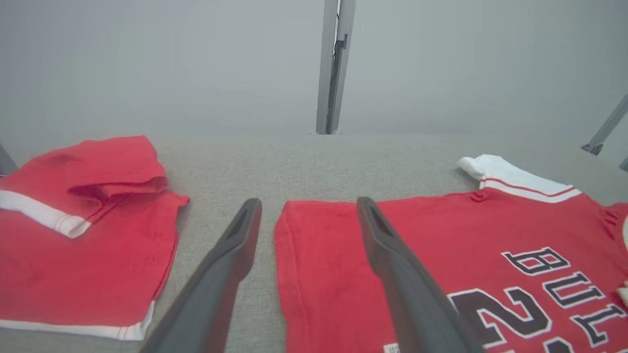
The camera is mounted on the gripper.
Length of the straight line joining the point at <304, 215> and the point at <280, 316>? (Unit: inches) about 3.6 inches
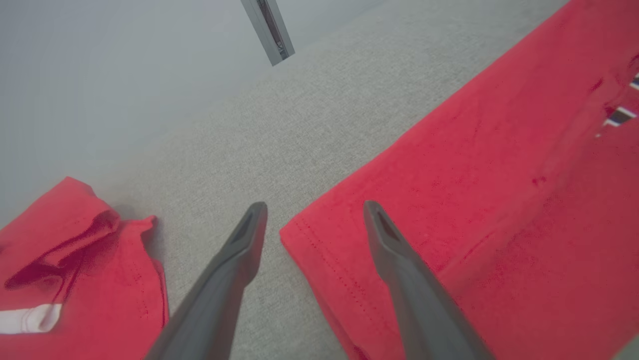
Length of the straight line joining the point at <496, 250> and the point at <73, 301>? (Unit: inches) about 11.0 inches
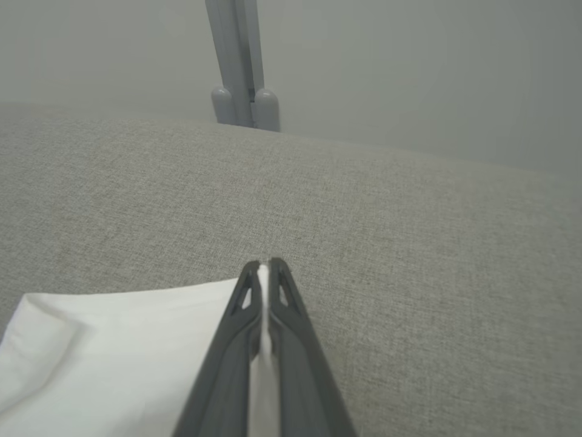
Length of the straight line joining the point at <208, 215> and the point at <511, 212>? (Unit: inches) about 6.8 inches
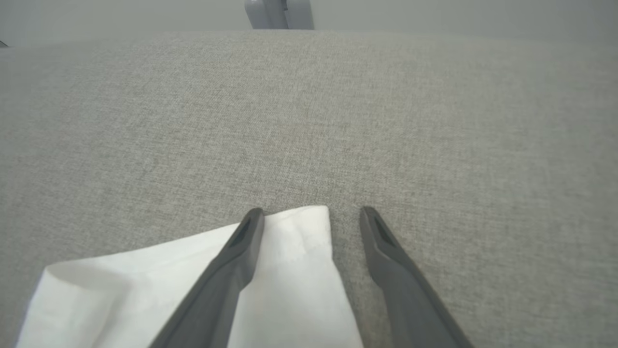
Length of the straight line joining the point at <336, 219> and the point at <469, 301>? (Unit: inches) about 2.1 inches
